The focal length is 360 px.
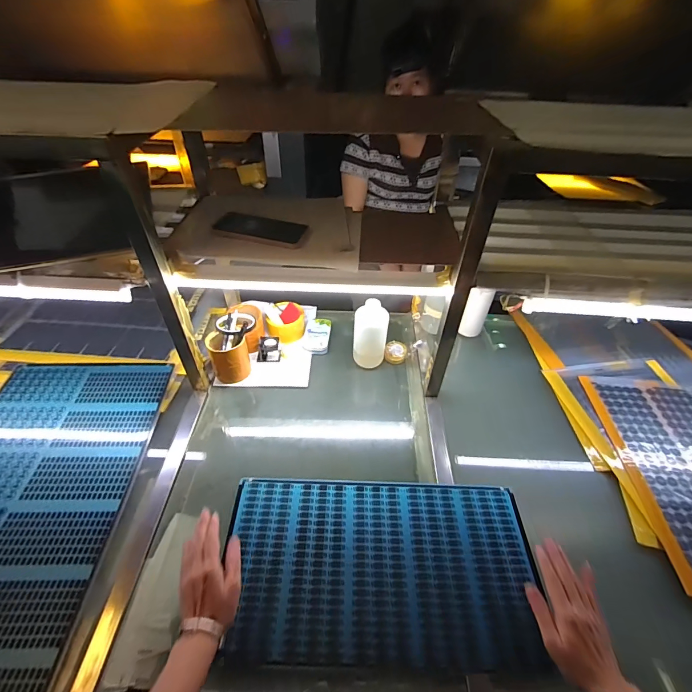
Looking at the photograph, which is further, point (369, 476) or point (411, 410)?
point (411, 410)

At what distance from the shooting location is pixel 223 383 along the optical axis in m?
0.828

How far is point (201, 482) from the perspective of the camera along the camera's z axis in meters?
0.670

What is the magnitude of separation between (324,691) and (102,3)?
262.0 centimetres

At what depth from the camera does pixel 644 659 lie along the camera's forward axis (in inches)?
20.79

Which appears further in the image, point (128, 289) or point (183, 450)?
point (183, 450)

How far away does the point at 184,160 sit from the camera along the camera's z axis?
738mm

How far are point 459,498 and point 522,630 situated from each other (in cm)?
19.2

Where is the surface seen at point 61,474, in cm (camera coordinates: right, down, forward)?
(-51.7, 23.3, 66.2)

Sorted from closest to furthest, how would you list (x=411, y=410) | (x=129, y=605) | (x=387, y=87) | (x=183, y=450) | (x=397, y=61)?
(x=129, y=605), (x=183, y=450), (x=411, y=410), (x=387, y=87), (x=397, y=61)

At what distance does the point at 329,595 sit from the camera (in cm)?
54.0

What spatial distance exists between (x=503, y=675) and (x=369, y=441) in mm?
378

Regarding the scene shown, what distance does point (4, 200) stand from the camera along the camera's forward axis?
1573mm

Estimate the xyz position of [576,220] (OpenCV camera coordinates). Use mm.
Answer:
(503, -274, 797)

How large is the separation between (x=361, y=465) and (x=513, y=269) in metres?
0.438

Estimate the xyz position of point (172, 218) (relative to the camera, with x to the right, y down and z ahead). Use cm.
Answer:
(-34.4, -25.2, 71.8)

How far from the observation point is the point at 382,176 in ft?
4.591

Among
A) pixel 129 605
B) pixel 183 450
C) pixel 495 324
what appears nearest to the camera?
pixel 129 605

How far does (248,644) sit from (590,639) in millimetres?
440

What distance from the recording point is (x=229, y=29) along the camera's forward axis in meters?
1.508

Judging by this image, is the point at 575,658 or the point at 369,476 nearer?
the point at 575,658

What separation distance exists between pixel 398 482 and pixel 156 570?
0.416 metres

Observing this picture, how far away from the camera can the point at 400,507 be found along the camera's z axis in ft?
2.078
